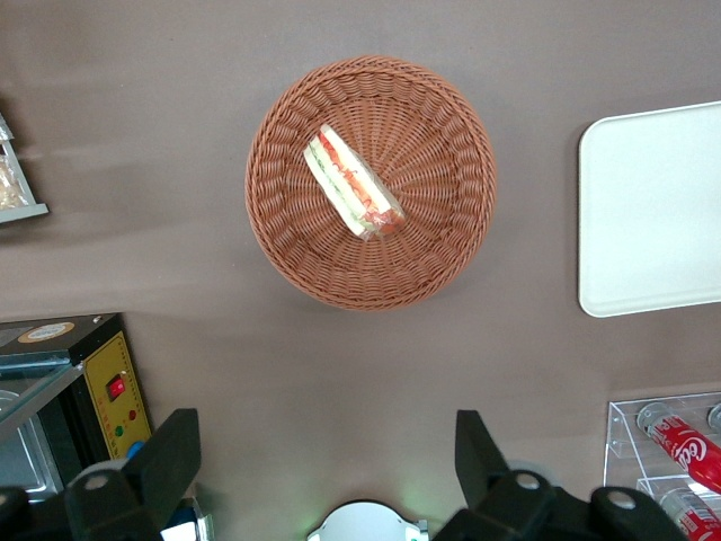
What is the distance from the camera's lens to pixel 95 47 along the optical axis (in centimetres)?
51.4

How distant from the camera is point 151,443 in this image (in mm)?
122

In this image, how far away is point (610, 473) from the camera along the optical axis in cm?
69.6

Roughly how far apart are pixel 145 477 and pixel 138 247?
21.33 inches

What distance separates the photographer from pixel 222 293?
0.606m

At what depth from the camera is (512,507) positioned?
0.094 meters

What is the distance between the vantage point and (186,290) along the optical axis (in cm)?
60.4

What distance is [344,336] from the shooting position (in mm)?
624

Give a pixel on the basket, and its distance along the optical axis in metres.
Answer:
[451,145], 0.530 metres

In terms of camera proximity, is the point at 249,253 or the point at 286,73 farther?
the point at 249,253

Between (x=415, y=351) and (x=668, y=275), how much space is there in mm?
363

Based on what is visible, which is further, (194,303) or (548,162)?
(194,303)

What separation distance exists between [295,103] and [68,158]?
1.017ft

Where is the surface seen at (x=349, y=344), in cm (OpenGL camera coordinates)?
(-2.0, -9.7, -62.8)

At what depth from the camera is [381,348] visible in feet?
2.068

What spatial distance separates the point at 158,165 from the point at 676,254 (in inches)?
27.35

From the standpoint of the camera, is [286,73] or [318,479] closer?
[286,73]

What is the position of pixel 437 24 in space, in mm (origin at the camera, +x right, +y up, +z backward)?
(86, 294, -507)

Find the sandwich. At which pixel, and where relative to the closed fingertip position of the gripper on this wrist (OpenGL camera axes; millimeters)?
(350, 179), offset (-1, 155, -302)
